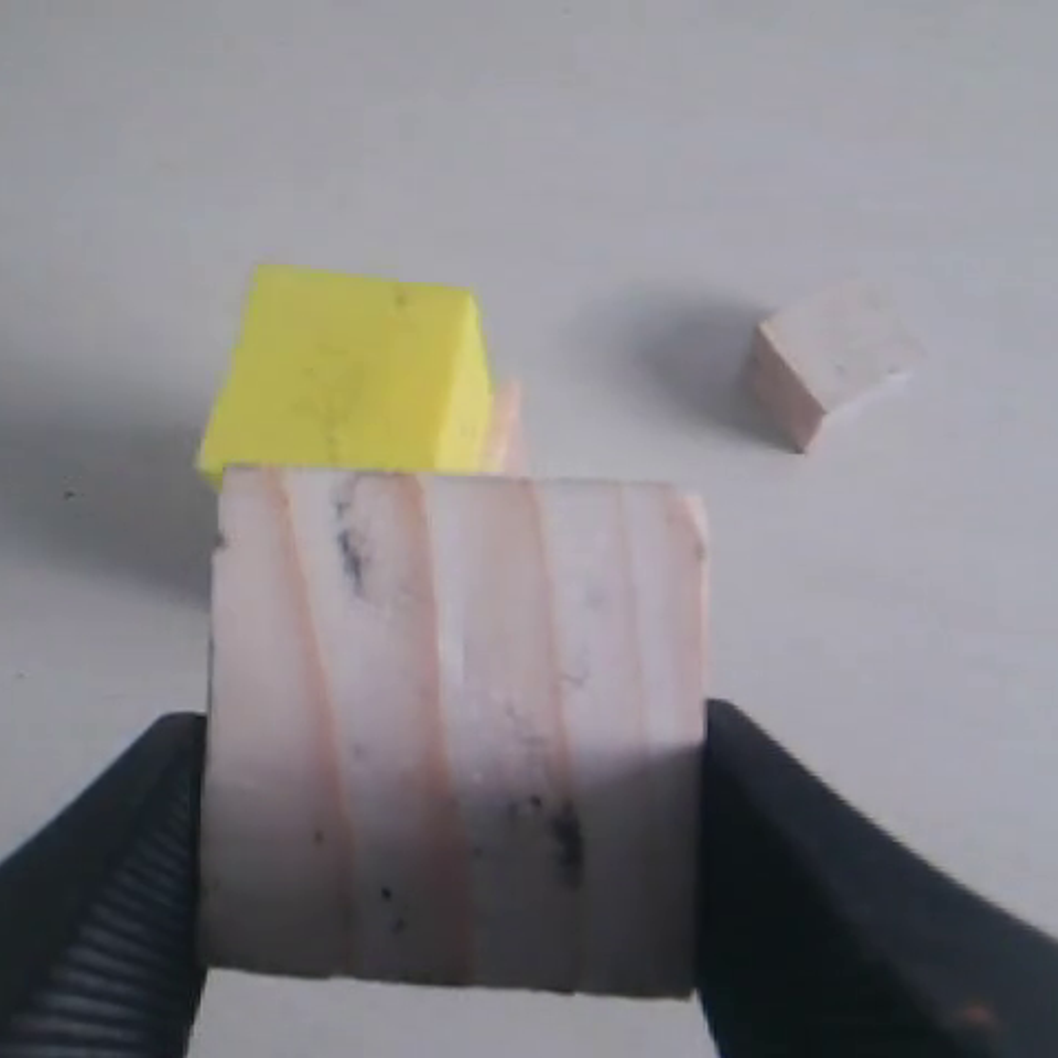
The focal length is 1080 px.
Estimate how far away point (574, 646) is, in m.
0.103
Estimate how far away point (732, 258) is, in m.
0.427
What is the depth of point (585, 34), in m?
0.471
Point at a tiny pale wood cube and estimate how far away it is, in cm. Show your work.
Pixel: (834, 347)
Edge pixels: (763, 402), (891, 306)
Size in pixels = √((891 − 763)² + (402 − 306)²) = 160 px
Real size ≈ 5.4 cm
Depth = focal length × real size / size in pixels = 1080 × 5.4 / 160 = 36.5 cm
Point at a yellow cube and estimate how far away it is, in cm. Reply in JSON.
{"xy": [358, 373], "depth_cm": 27.0}
